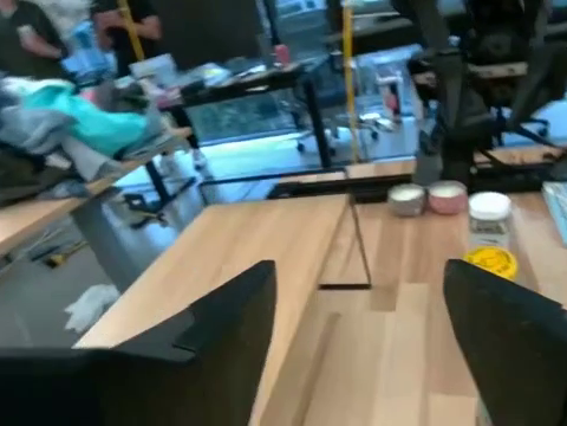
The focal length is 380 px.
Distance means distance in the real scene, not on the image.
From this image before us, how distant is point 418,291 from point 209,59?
2807 mm

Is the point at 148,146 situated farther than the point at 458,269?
Yes

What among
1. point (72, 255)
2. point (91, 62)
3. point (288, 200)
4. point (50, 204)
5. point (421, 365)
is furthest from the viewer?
point (91, 62)

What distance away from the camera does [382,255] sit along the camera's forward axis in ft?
1.910

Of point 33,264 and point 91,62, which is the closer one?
point 33,264

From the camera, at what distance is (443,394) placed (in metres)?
0.361

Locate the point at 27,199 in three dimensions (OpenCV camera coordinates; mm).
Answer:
(-742, -39, 1179)

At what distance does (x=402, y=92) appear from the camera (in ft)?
11.099

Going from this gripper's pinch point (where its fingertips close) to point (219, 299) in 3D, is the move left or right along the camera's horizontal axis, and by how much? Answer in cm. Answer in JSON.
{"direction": "left", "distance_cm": 3.4}

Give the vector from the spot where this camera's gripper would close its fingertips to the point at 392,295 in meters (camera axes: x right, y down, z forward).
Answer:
(0.126, 0.090, 0.391)

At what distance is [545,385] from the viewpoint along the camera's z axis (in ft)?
0.198

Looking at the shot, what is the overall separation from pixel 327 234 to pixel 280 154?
10.351 ft

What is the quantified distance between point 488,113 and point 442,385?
1.368 feet

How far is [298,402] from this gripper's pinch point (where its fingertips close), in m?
0.347

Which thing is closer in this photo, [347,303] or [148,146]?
[347,303]

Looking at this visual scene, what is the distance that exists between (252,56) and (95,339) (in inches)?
111.94

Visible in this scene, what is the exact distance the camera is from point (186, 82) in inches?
99.27

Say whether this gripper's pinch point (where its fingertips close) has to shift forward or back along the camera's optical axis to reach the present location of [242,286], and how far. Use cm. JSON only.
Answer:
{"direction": "back", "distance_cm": 2.1}

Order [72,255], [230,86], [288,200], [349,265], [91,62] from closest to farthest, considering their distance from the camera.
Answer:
1. [288,200]
2. [349,265]
3. [230,86]
4. [72,255]
5. [91,62]

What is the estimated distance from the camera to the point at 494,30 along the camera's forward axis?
35.7cm

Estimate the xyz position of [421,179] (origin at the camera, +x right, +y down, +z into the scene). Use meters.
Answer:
(0.264, -0.065, 0.711)

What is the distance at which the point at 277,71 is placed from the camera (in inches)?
83.67

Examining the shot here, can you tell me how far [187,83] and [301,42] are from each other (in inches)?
51.21

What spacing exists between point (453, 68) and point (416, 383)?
323mm

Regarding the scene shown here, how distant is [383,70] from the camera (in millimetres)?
3365

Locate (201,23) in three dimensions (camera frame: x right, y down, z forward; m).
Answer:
(-0.586, -1.368, 2.818)

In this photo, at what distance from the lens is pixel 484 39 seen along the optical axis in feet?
1.184
